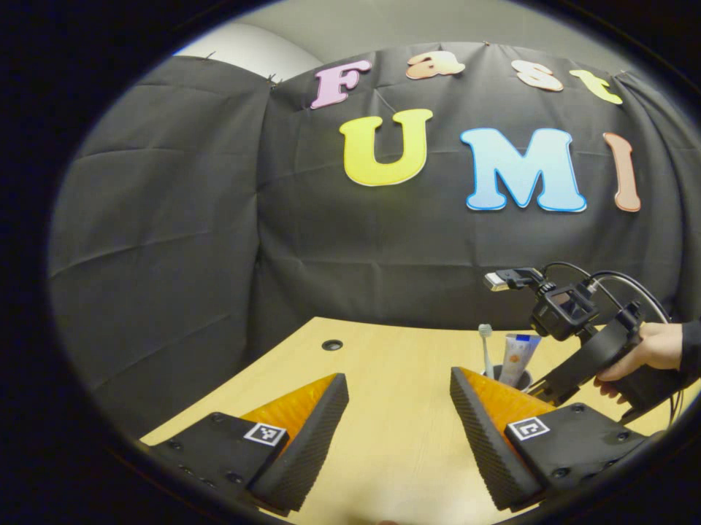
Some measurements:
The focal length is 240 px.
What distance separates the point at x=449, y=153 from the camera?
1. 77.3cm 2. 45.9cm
1
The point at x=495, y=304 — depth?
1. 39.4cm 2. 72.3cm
2
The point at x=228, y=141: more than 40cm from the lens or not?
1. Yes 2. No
1
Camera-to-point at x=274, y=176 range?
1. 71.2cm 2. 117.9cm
2
